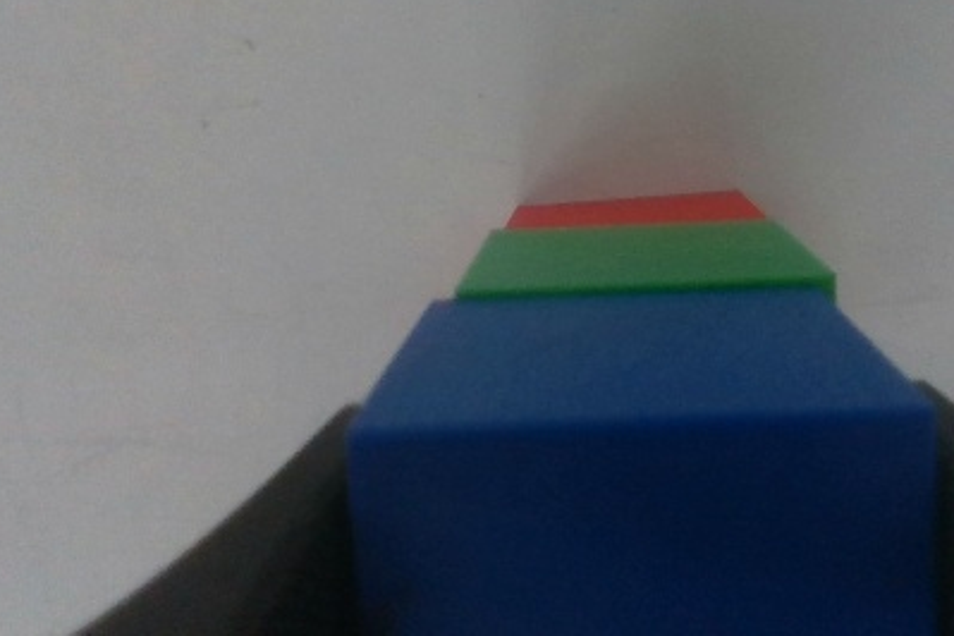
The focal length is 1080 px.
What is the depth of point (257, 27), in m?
0.231
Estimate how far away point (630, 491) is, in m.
0.099
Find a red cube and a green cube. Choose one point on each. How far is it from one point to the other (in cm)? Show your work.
Red cube: pixel (637, 211), depth ≈ 22.2 cm
Green cube: pixel (649, 264), depth ≈ 17.2 cm
Gap across the image ≈ 0.8 cm
Depth gap = 22.2 − 17.2 = 5.0 cm
Total distance = √(gap across the image² + depth gap²) = √(0.8² + 5.0²) = 5.1 cm
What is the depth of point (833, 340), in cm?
12.6
